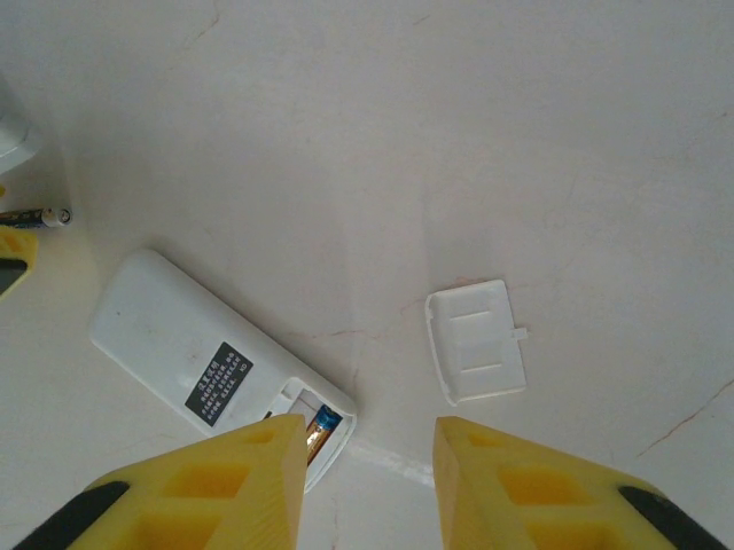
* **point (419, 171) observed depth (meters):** 0.193
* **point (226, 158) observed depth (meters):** 0.210
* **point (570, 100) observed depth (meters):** 0.179
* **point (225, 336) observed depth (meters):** 0.202
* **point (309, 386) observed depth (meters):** 0.194
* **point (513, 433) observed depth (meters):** 0.193
